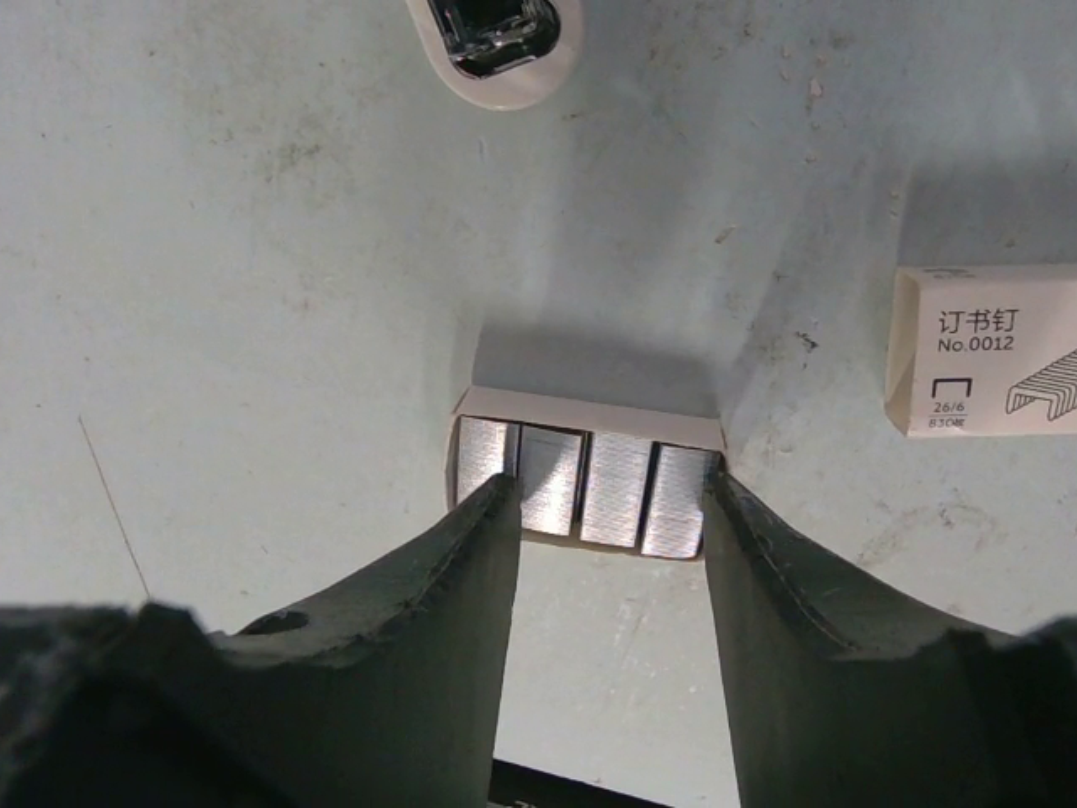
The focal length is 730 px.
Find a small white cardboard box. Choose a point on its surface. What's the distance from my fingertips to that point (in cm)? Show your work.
Where the fingertips would meet: pixel (609, 492), depth ≈ 14.9 cm
Small white cardboard box: pixel (1045, 349), depth ≈ 12.7 cm
Ahead = object depth − fingertip depth = 12.7 − 14.9 = -2.2 cm
Right of the fingertips ≈ 7.7 cm
Down from the fingertips ≈ -2.8 cm
Straight-line distance = √(ahead² + right² + down²) = √((-2.2)² + 7.7² + (-2.8)²) = 8.5 cm
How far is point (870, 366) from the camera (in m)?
0.149
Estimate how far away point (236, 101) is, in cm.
13.5
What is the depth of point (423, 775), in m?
0.078
